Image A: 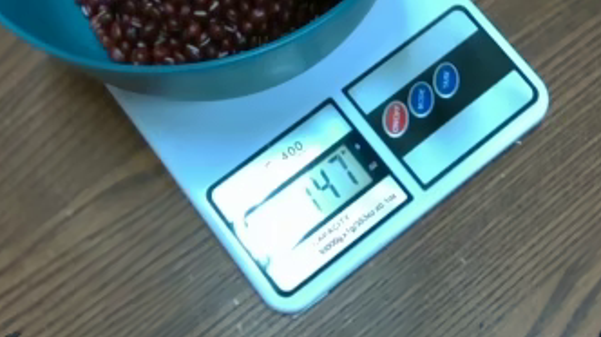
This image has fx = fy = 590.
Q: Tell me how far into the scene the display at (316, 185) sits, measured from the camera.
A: 245 mm
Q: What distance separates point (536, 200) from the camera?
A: 254 mm
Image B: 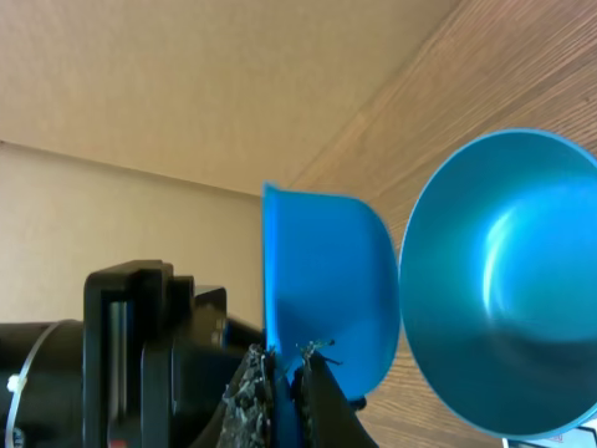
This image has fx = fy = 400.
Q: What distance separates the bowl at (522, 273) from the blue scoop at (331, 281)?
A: 220 mm
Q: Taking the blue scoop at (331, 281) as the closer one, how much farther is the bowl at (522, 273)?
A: 163 mm
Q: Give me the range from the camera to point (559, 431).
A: 176 mm
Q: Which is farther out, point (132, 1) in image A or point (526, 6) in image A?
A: point (526, 6) in image A
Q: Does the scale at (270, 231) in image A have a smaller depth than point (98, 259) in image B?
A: yes
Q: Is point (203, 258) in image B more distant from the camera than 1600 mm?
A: no
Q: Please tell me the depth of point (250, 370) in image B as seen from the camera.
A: 78 mm
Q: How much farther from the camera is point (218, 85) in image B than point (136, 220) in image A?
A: 310 mm
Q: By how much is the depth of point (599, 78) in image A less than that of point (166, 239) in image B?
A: 525 mm
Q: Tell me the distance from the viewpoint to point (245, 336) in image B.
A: 175 mm
